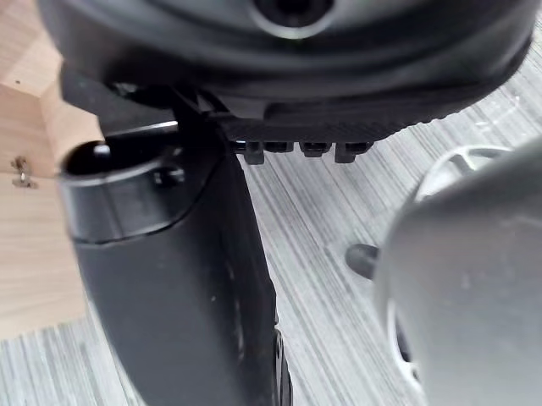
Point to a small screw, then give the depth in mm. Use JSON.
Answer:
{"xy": [163, 178], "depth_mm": 40}

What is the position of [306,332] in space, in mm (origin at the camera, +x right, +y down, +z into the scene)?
(68, 284, 580)

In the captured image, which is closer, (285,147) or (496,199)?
(496,199)

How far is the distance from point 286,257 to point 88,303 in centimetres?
63.7

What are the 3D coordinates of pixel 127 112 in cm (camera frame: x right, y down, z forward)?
(-2.4, -1.5, 4.1)

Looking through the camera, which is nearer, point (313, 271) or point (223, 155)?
point (223, 155)

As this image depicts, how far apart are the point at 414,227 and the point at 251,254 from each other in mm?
64

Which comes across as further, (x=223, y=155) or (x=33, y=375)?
(x=33, y=375)

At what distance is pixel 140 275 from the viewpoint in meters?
0.046

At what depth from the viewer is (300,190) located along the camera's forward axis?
2.049ft

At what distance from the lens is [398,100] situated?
5.0 cm

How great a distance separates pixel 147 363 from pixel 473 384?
117 millimetres

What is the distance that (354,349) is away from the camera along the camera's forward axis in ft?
1.767

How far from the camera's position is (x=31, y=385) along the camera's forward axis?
0.925m

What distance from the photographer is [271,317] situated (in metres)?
0.082

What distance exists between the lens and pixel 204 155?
0.045 m

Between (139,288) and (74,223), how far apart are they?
0.051 ft

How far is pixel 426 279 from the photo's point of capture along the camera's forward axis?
82 millimetres
